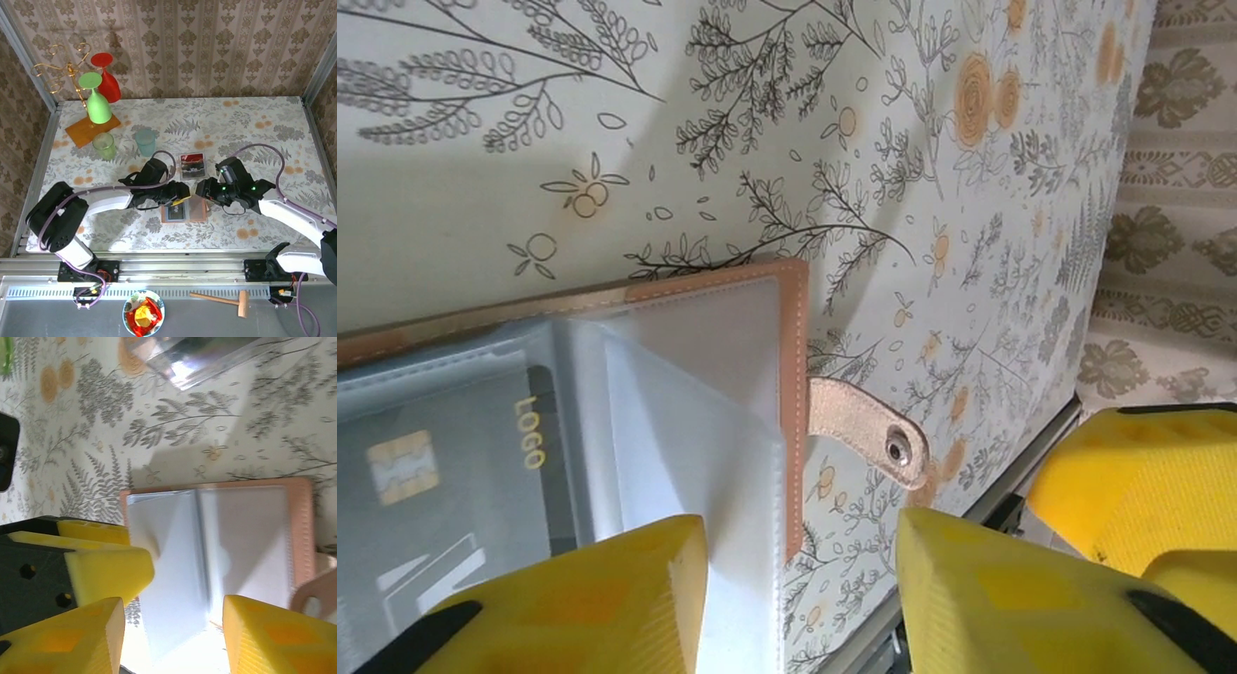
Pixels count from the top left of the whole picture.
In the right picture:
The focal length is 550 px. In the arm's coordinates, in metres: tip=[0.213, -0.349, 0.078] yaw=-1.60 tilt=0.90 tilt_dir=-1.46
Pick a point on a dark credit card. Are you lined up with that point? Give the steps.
Dark credit card: pixel (444, 469)
Going straight down, the gripper lands at: (636, 451)
Error right in the picture ≈ -0.035 m
Error up in the picture ≈ 0.013 m (measured in the arm's xy plane; from this camera angle, the point appears below the landing spot)
Picture right, in the arm's axes = (cos(yaw), sin(yaw)) = (cos(-1.60), sin(-1.60)) = (-0.029, -1.000)
Picture up, in the arm's axes = (-sin(yaw), cos(yaw)) = (1.000, -0.029)
Move = error right × picture right + error up × picture up = -0.035 × (-0.029, -1.000) + 0.013 × (1.000, -0.029) = (0.014, 0.035) m
New position = tip + move = (0.213, -0.349) + (0.014, 0.035) = (0.227, -0.314) m
Distance to move = √(0.014² + 0.035²) = 0.038 m
Lined up (within 0.02 m)? 0.038 ≥ 0.02, so no
